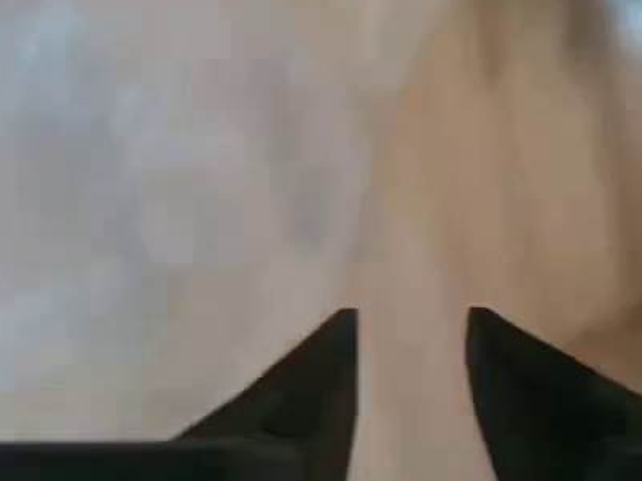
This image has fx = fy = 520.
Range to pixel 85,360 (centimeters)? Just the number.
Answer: 23.4
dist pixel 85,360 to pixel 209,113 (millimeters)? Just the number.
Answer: 122
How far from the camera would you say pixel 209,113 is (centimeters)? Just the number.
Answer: 24.1
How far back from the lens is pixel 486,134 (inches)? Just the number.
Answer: 10.9
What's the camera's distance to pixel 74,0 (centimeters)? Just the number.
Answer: 22.5
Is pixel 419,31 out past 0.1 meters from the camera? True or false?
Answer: true
